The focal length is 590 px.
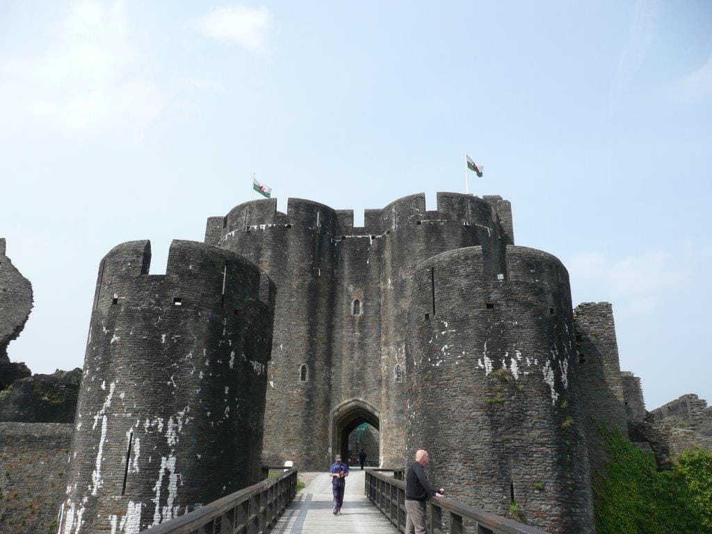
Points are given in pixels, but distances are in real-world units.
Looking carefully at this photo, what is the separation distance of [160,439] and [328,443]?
15.0m

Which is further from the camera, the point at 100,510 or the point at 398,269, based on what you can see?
the point at 398,269

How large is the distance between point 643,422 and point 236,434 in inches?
546

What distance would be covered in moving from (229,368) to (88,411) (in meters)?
3.01

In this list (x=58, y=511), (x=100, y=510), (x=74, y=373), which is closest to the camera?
(x=100, y=510)

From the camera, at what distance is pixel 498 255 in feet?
94.8

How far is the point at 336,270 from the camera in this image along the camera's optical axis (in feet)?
95.7

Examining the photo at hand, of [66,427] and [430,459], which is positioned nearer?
[430,459]

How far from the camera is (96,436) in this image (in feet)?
39.6

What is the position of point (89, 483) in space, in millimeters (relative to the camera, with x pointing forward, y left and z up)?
(11750, 5339, -4336)

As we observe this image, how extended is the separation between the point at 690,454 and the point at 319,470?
14356 mm

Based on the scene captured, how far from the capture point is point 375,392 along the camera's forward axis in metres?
26.8

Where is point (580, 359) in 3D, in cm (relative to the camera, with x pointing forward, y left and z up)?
(1808, -693, -284)

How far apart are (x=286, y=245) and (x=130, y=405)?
53.5ft

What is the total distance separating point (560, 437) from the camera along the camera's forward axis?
12.0 meters

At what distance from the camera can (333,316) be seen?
28391mm

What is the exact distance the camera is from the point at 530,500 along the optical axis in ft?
37.5

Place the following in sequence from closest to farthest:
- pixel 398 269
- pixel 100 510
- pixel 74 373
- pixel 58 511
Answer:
1. pixel 100 510
2. pixel 58 511
3. pixel 74 373
4. pixel 398 269

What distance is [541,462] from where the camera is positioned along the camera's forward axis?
11.7 meters

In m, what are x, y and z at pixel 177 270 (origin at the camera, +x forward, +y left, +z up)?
(13.09, 3.98, -0.09)

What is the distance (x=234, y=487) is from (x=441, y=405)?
4775 mm

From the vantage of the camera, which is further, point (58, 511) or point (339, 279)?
point (339, 279)

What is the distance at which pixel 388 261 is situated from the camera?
28.4m
